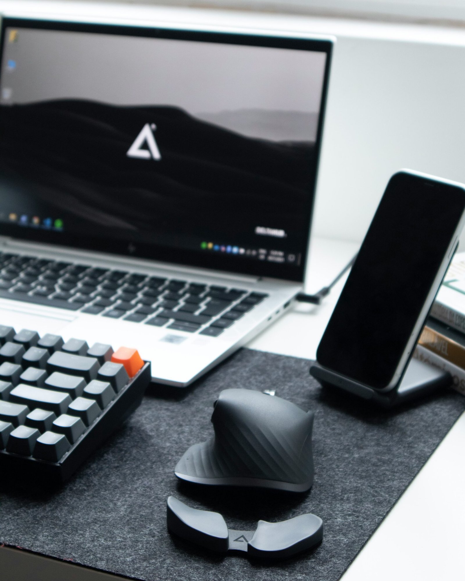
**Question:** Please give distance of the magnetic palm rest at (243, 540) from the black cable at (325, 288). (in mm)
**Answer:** Looks like 371 millimetres.

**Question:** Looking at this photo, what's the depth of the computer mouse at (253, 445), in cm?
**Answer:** That's 56.5 centimetres.

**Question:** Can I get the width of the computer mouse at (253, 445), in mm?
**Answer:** 79 millimetres, roughly.

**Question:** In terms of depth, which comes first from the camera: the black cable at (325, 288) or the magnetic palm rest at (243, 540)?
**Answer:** The magnetic palm rest is closer.

